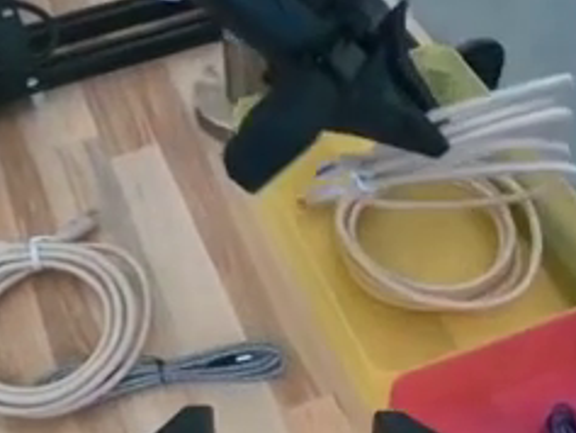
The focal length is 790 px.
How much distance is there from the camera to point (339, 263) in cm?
58.8

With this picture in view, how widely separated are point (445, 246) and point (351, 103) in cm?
22.2

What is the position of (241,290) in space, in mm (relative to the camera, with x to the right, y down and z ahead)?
(-34, 54, 574)

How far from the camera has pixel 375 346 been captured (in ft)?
1.784

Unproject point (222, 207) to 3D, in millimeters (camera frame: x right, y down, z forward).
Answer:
(-52, -6, 625)

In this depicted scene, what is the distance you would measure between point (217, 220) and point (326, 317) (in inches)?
5.36

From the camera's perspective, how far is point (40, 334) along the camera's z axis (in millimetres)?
546

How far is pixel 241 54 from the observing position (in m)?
0.637

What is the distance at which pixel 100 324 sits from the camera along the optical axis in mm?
553

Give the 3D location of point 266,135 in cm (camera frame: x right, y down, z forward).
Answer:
(-1.1, -3.7, 37.5)

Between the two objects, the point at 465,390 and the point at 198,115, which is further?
the point at 198,115

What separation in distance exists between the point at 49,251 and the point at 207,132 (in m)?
0.178

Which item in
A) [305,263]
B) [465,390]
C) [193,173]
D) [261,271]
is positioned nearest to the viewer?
[465,390]

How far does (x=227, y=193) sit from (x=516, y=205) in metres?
0.217

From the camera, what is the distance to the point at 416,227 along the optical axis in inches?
24.14

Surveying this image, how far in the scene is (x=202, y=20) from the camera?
0.753 metres

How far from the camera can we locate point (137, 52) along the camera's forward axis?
734 millimetres

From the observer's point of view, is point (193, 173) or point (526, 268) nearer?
point (526, 268)

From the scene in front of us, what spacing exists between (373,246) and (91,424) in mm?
242

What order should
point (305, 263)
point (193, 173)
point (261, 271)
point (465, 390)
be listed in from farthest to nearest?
point (193, 173), point (261, 271), point (305, 263), point (465, 390)

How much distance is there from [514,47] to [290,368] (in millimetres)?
1762

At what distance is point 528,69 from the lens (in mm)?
2061

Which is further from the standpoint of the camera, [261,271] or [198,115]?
[198,115]
